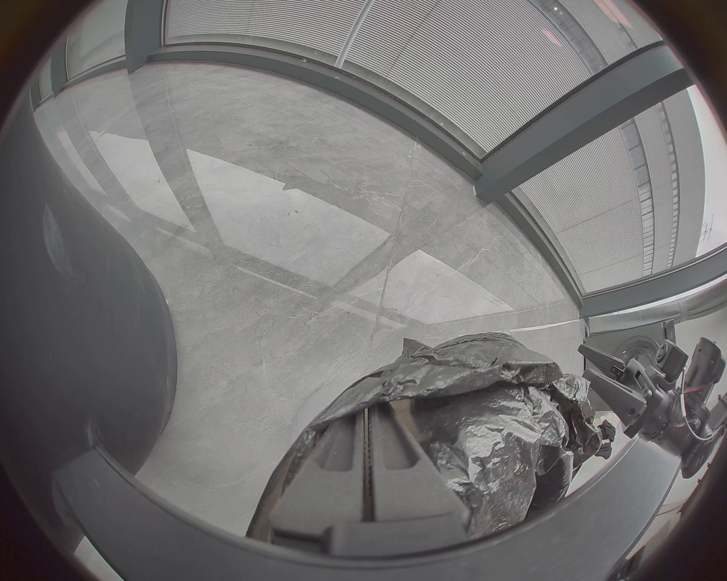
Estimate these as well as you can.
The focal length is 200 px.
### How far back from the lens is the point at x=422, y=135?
It's about 50.9 centimetres away.

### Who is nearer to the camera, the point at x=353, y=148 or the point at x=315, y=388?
Closer: the point at x=315, y=388

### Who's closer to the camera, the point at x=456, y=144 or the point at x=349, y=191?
The point at x=349, y=191, I think.

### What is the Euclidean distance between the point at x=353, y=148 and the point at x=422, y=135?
Around 29.6 centimetres.

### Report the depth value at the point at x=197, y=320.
20.9 centimetres, roughly.

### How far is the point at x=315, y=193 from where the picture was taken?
It's roughly 32.3 centimetres from the lens.

